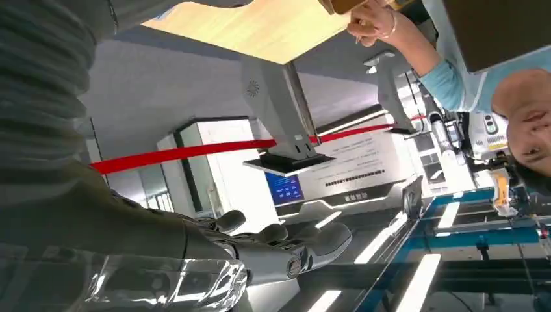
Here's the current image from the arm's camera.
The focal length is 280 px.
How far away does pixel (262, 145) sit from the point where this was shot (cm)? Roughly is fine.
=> ~160 cm.
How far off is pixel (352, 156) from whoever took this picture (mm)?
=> ~7881 mm.
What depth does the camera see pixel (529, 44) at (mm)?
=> ~254 mm.
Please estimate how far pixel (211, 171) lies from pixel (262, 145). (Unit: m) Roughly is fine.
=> ~2.06 m.
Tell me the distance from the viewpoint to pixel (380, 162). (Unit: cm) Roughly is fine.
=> ~748 cm.
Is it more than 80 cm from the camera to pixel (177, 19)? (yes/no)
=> No.
